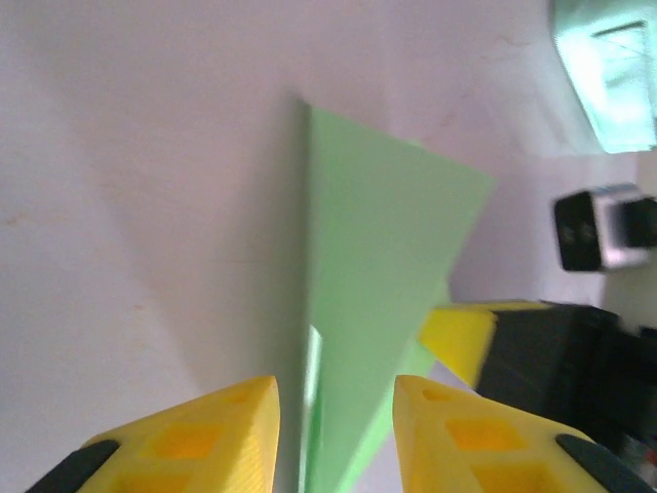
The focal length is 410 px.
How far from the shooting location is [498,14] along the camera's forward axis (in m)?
0.275

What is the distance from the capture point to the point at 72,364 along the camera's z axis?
11.9cm

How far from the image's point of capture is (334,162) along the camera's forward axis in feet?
0.581

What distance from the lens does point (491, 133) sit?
0.282 metres

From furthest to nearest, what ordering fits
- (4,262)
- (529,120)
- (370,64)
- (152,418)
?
(529,120) → (370,64) → (4,262) → (152,418)

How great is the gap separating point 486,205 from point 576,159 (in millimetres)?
197

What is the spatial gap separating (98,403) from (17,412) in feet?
0.066

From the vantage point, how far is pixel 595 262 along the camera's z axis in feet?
0.646

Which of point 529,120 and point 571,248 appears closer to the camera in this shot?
point 571,248

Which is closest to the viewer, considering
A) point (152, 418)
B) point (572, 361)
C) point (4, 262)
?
point (152, 418)

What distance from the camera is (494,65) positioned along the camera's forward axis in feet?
0.907

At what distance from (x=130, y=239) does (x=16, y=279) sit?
3.1 cm

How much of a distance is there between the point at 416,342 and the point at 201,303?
105 millimetres

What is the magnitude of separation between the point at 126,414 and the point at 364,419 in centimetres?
9.7

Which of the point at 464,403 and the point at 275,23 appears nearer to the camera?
the point at 464,403

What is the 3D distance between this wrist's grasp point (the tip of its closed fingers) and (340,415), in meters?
0.096

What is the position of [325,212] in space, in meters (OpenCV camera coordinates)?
(-0.001, -0.015, 0.178)

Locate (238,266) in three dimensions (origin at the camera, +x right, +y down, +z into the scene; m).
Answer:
(-0.035, 0.008, 0.155)

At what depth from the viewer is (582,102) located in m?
0.390

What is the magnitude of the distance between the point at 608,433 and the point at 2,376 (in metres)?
0.207

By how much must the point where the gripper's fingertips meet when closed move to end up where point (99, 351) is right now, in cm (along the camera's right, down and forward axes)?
(-7.3, -0.2, 3.0)

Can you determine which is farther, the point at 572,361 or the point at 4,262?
the point at 572,361

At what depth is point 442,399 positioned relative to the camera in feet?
0.253

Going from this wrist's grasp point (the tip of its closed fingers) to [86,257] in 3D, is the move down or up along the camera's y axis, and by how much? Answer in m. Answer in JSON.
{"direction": "up", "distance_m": 0.031}

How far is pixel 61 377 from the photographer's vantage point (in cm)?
11.7

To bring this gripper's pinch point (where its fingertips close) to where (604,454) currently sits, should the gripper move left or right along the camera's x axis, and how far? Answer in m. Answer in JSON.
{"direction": "right", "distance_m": 0.039}

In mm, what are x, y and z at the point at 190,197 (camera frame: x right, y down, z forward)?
(-48, -17, 139)
